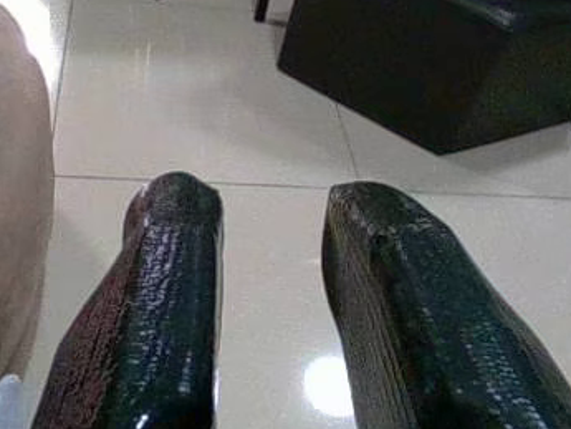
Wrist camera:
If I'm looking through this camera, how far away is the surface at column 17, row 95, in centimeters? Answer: The depth is 63cm.
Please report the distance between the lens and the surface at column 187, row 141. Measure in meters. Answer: Somewhere near 1.11m.
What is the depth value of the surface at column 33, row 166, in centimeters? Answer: I'd say 61cm.
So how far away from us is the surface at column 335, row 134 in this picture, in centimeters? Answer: I'd say 120cm.
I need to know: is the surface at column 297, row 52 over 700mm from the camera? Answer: yes
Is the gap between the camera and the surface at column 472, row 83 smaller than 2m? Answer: yes
